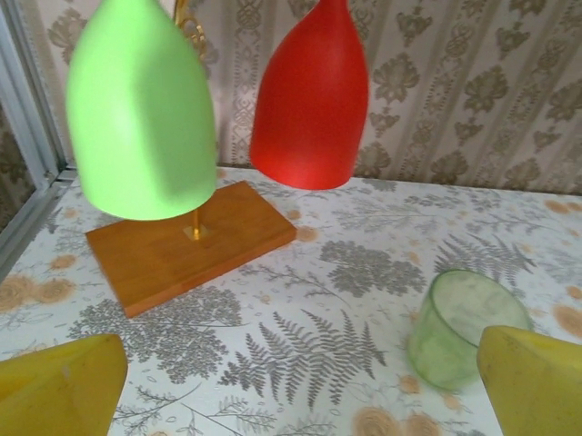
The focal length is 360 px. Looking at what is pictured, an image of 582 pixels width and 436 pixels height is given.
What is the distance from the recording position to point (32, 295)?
34.3 centimetres

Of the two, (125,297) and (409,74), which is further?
(409,74)

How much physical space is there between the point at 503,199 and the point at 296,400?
49.8 centimetres

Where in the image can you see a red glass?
(311, 95)

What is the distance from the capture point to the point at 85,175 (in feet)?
0.641

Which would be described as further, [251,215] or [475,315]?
[251,215]

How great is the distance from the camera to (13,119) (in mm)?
456

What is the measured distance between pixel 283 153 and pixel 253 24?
0.286 metres

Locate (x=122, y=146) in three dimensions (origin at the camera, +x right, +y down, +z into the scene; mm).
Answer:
(-85, -35, 174)

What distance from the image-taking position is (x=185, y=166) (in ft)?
0.647

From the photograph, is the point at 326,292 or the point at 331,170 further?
the point at 326,292

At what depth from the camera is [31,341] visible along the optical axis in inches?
12.19

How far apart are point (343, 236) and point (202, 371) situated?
0.802 ft

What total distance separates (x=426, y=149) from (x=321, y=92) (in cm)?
41.4

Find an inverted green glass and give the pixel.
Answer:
[141, 109]

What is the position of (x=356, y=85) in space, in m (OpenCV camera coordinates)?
(0.040, -0.086, 0.228)

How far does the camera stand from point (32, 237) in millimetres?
410

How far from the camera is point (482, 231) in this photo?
1.715 feet

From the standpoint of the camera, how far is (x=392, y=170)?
60.1cm
